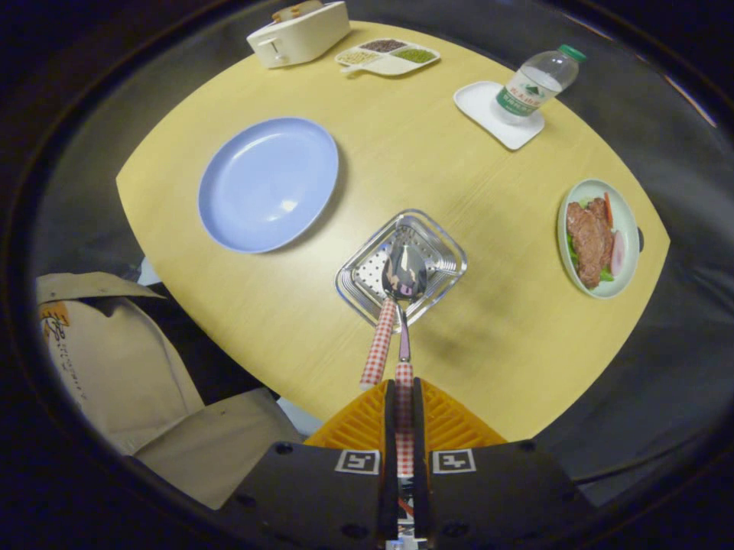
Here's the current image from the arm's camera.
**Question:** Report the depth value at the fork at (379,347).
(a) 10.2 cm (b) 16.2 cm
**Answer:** b

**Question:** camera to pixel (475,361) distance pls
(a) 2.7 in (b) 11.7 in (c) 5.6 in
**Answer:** b

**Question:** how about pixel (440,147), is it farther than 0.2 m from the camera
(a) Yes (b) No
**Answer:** a

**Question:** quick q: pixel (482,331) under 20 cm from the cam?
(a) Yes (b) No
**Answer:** b

